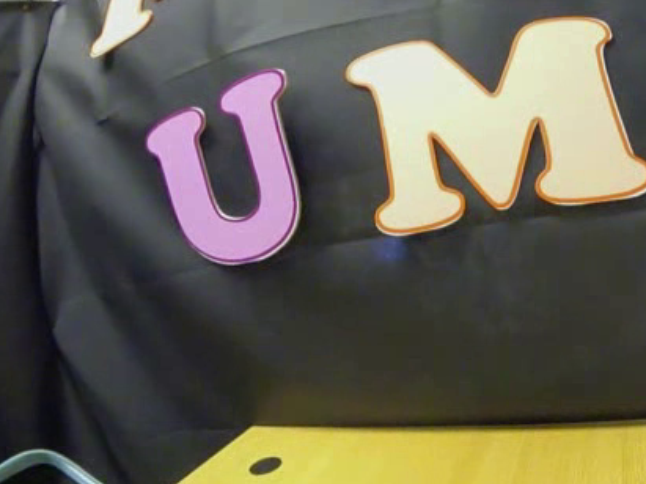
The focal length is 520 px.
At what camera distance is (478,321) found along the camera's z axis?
2.367 ft

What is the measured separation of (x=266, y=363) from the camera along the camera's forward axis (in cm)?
92.5

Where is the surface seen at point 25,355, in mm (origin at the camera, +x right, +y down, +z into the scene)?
(-790, 255, 1138)

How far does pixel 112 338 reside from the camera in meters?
1.152

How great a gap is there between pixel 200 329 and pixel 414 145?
1.871 feet

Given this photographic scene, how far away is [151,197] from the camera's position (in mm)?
1050

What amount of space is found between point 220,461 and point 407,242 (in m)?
0.556

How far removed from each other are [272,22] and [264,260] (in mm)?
527

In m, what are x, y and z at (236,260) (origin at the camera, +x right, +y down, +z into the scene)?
(-0.158, 0.031, 0.930)

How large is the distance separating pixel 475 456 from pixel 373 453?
0.173m

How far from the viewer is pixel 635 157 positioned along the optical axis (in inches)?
23.76

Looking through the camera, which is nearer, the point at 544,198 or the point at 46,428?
the point at 544,198

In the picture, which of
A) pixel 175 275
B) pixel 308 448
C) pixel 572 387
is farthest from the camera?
pixel 175 275

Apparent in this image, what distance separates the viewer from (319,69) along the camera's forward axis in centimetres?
85.7

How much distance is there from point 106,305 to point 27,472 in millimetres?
775

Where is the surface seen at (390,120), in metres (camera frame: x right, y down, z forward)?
(0.094, -0.221, 0.786)

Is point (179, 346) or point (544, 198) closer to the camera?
point (544, 198)

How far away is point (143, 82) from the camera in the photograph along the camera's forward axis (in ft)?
3.570

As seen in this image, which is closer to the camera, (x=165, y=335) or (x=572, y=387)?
(x=572, y=387)

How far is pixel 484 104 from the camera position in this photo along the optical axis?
2.344 ft

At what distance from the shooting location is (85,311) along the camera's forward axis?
1.201m

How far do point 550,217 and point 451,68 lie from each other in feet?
1.012

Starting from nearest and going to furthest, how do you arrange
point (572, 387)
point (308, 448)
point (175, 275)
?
point (572, 387)
point (308, 448)
point (175, 275)
